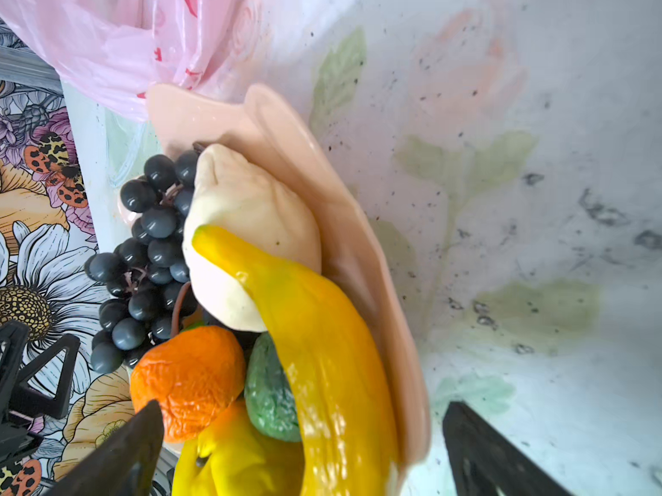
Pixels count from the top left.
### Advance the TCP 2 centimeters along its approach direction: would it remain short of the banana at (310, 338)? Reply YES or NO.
NO

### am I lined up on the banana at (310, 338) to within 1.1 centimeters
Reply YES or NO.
NO

